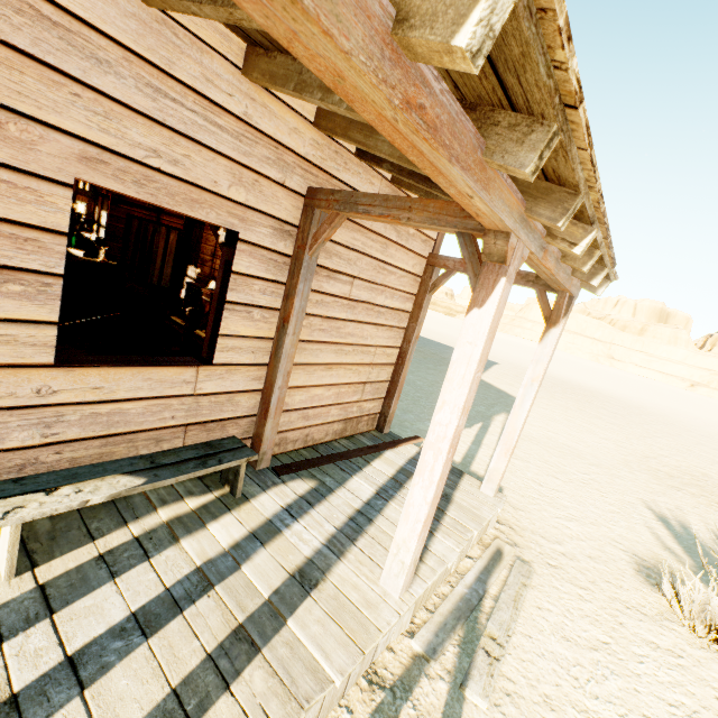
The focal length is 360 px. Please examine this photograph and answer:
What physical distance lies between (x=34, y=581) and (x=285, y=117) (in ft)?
11.6

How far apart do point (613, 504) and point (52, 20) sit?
8.91 m

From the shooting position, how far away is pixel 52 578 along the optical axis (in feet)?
6.87

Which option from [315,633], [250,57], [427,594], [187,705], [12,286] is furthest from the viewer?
[427,594]

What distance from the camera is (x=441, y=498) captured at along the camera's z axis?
13.8 ft

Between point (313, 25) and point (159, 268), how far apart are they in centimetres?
978

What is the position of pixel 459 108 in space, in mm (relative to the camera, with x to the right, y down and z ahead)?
(350, -875, 1253)

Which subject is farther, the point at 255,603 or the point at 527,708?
the point at 527,708

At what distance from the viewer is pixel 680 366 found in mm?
73938

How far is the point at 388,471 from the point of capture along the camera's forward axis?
4473mm

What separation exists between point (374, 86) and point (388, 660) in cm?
337

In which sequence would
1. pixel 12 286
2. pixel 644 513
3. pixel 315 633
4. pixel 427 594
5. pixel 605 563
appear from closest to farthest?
pixel 12 286
pixel 315 633
pixel 427 594
pixel 605 563
pixel 644 513

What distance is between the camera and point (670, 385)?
66750 millimetres

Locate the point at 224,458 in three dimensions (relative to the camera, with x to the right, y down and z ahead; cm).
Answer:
(-111, 82, 298)

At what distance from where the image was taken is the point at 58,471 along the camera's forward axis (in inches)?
90.6

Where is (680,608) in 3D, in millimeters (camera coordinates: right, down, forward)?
(3494, 2713, 3902)

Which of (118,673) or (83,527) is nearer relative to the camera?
(118,673)

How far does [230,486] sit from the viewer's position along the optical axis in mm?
3248

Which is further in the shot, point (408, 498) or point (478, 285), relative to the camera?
point (408, 498)

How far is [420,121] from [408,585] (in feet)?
9.67

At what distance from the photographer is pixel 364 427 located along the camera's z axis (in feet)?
17.8

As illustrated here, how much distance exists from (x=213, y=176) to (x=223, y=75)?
635 millimetres

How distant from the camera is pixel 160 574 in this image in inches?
90.7
